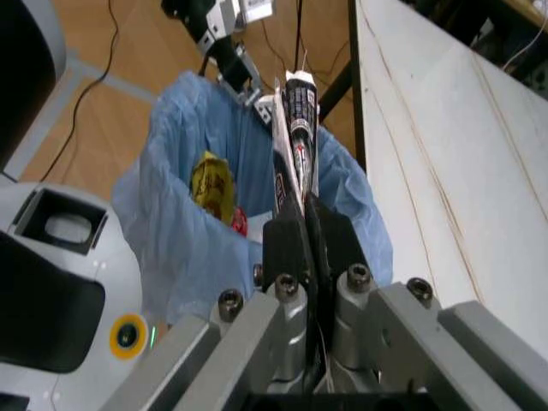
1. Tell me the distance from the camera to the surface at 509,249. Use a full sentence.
The camera is separated from the surface at 509,249 by 502 mm.
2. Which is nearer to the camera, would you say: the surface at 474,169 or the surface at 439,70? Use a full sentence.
Between the surface at 474,169 and the surface at 439,70, the one that comes first in depth is the surface at 474,169.
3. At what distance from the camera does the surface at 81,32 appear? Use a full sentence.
Seen from the camera, the surface at 81,32 lies at a depth of 1288 mm.
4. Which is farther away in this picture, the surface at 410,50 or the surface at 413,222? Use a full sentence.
Between the surface at 413,222 and the surface at 410,50, the one that lies farther from the camera is the surface at 410,50.
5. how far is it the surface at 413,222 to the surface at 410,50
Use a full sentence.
Between the surface at 413,222 and the surface at 410,50, the distance is 396 mm.
